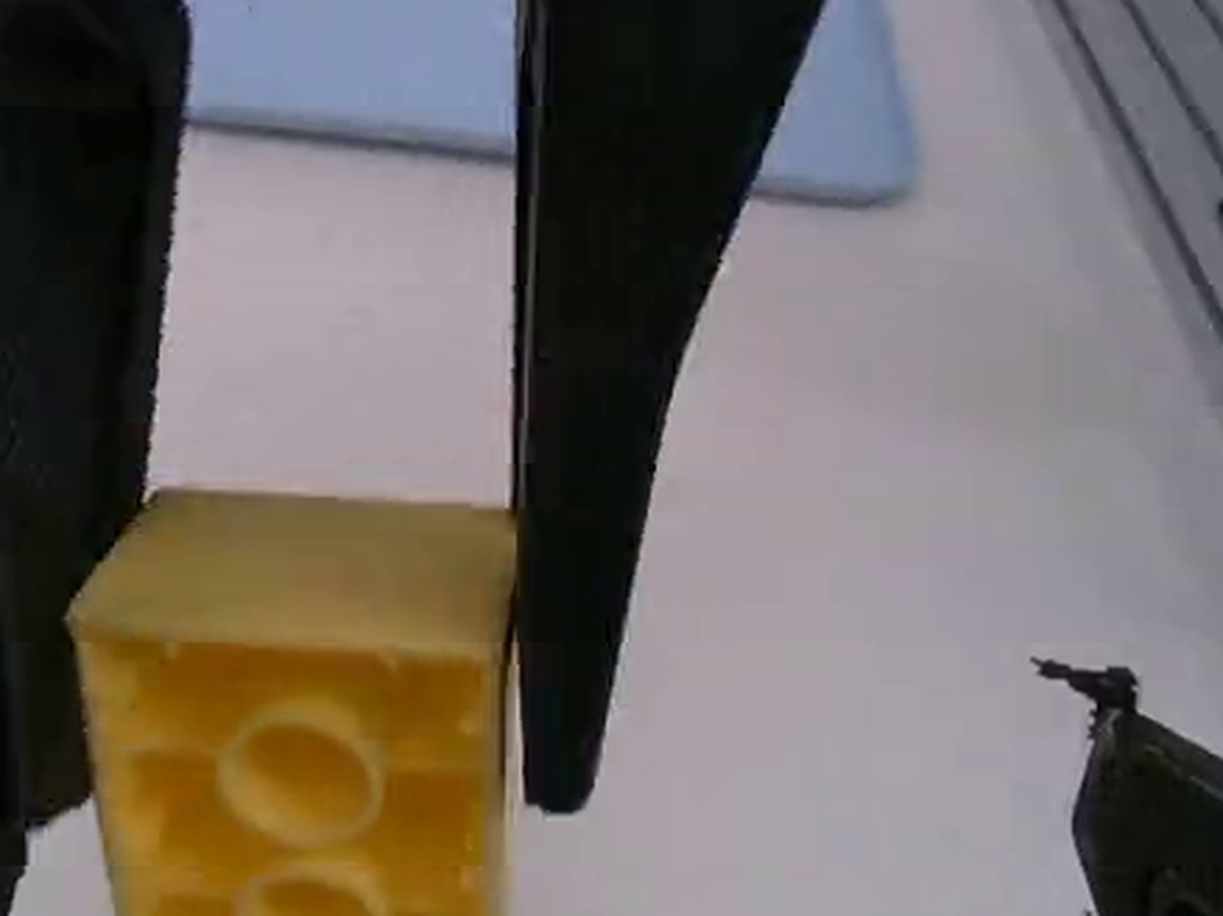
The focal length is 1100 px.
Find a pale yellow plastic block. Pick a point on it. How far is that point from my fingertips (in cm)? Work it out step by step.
Where the fingertips would meet: pixel (546, 780), depth ≈ 9.5 cm
Pale yellow plastic block: pixel (288, 654), depth ≈ 7.6 cm
Ahead = object depth - fingertip depth = 7.6 - 9.5 = -1.9 cm
Right of the fingertips ≈ -1.8 cm
Down from the fingertips ≈ -1.6 cm
Straight-line distance = √(ahead² + right² + down²) = √((-1.9)² + (-1.8)² + (-1.6)²) = 3.1 cm
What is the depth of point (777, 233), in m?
0.466
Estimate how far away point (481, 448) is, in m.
0.369
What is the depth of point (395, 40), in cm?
54.6
